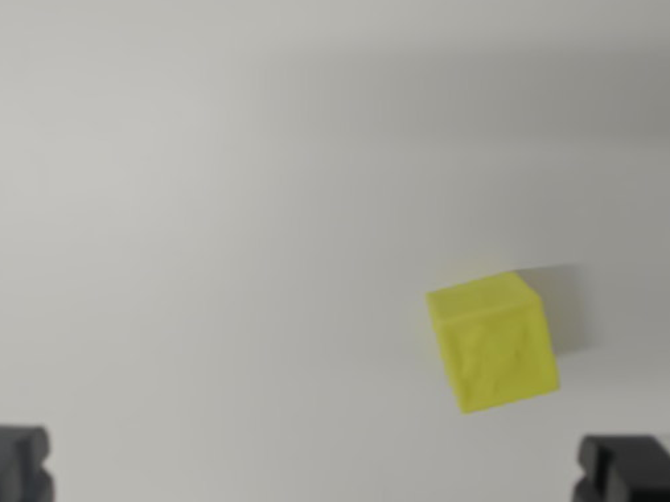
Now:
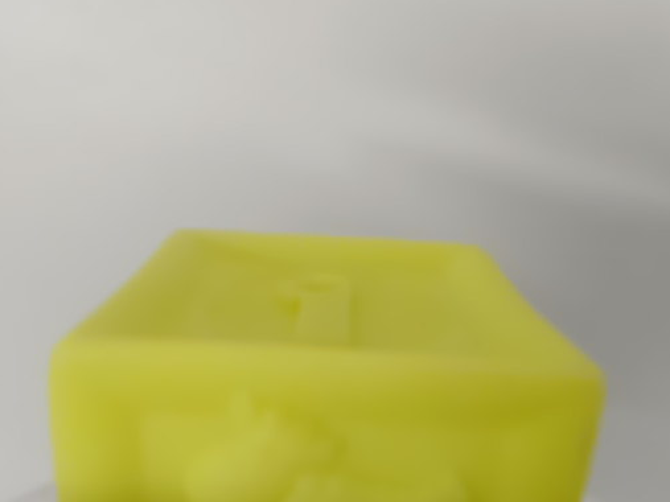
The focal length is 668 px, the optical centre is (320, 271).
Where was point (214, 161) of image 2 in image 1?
[403, 313]
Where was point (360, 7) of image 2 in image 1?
[469, 191]
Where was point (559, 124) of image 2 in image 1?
[627, 217]
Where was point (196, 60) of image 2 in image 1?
[374, 256]
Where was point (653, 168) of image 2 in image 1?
out of view
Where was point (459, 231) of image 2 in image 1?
[581, 305]
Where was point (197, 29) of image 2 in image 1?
[370, 238]
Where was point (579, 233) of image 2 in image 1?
[665, 280]
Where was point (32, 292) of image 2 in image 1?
[309, 430]
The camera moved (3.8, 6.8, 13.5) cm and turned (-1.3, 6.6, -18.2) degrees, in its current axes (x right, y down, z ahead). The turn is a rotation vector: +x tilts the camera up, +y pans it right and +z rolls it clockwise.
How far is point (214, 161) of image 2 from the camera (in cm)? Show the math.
Match in image 1: (403, 313)
Lens distortion: small
Corrected for the turn = (403, 313) rotated by (1.3, -6.6, 18.2) degrees = (312, 309)
Parallax in y = 309 − 161 = 148 px
Pixels from centre = 309 − 271 = 38 px
Depth = (focal length × move down − pixels from centre × move ahead) / parallax = (668 × 6.8 − 38 × 13.5) / 148 = (4542.4 − 513) / 148 = 4029.4 / 148 = 27.2 cm
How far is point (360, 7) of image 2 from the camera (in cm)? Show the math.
Match in image 1: (469, 191)
Lens distortion: small
Corrected for the turn = (469, 191) rotated by (1.3, -6.6, 18.2) degrees = (411, 215)
Parallax in y = 215 − 7 = 208 px
Pixels from centre = 215 − 271 = -56 px
Depth = (focal length × move down − pixels from centre × move ahead) / parallax = (668 × 6.8 − (-56) × 13.5) / 208 = (4542.4 − (-756)) / 208 = 5298.4 / 208 = 25.5 cm
